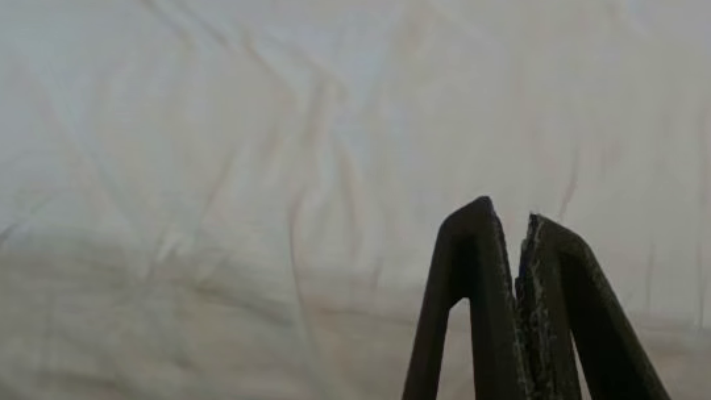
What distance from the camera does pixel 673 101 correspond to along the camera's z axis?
0.397 metres

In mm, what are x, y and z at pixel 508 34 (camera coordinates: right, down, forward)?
(82, -87, 459)

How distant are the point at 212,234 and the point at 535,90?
16.7cm

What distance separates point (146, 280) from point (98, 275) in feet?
0.075

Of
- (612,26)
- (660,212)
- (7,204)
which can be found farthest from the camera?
(612,26)

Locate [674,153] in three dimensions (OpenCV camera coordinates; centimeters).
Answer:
(14.2, -2.1, 37.1)

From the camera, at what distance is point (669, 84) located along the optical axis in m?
0.410

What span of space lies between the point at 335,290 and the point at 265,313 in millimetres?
33

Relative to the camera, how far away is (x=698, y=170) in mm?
362

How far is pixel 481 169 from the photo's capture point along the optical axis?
376mm

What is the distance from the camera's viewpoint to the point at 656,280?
336 millimetres

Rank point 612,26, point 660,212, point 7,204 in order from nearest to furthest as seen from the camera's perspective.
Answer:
point 660,212, point 7,204, point 612,26

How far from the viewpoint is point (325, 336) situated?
36.4cm

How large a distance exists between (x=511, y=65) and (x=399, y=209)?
113 millimetres

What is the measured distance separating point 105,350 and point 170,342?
0.107 feet

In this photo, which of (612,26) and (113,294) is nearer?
(113,294)

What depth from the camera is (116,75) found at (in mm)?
447

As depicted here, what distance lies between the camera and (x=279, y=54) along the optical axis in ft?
1.503

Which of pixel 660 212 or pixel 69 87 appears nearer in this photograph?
pixel 660 212

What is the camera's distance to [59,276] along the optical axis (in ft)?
1.284

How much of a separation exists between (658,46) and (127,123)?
0.880 feet

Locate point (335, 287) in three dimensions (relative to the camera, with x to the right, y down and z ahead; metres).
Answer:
(-0.009, 0.037, 0.360)

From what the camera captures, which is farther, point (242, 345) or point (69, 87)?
point (69, 87)
